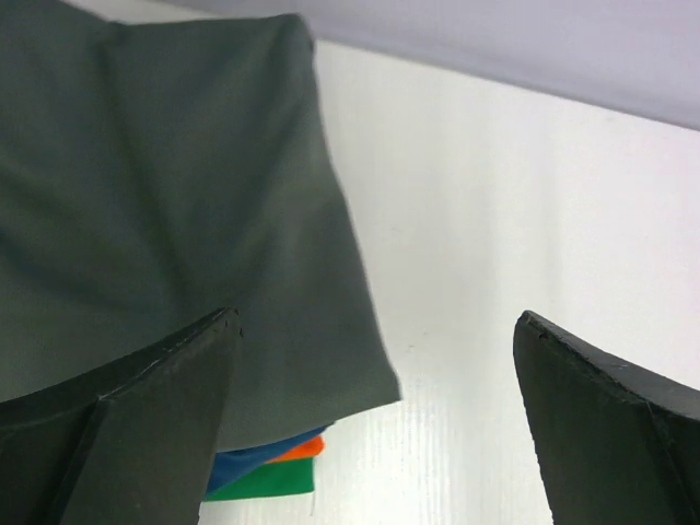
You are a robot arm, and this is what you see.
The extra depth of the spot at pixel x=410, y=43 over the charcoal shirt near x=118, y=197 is 14.9 centimeters.
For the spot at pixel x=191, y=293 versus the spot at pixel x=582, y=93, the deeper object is the spot at pixel x=582, y=93.
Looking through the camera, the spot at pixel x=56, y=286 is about 19.1 centimeters away.
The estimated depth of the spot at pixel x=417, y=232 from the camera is 34.0 centimeters.
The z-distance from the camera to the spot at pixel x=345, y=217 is 22.6 centimeters.
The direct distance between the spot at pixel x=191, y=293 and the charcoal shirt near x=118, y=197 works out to 5.2 centimeters.
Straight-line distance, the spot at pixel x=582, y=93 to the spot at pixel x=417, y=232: 21.9 centimeters.
